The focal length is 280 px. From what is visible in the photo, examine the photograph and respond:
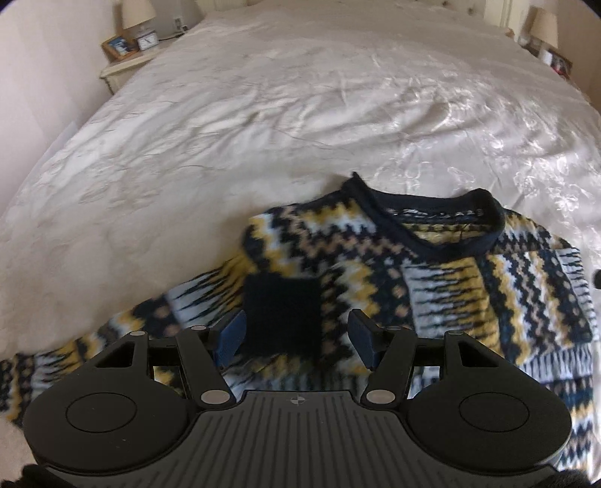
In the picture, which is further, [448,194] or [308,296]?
[448,194]

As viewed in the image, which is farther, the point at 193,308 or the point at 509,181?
the point at 509,181

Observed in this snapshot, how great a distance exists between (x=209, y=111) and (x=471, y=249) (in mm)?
439

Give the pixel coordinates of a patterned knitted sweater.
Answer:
(450, 285)

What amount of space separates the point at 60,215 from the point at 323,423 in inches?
17.53

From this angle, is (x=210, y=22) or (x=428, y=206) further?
(x=210, y=22)

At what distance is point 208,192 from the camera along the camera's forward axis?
0.311 metres

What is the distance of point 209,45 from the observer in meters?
0.638

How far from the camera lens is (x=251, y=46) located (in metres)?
0.603

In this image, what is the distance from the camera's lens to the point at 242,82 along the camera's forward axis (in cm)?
47.5

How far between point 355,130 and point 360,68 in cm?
26.2

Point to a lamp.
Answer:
(137,14)

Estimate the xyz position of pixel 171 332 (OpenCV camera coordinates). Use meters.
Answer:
(-0.109, 0.071, 0.214)

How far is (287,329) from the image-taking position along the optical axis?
0.694 feet

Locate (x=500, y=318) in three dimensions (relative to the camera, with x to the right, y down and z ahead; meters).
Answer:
(0.189, 0.064, 0.203)

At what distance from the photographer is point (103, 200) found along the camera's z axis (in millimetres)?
314

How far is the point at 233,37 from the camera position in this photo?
0.664 metres

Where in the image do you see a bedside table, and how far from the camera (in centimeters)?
[127, 63], 96.7 centimeters

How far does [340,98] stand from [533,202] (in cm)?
34.8

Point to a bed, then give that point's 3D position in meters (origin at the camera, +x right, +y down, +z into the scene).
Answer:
(262, 112), at (-0.056, -0.219, 0.400)

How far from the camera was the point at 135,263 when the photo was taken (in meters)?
0.261
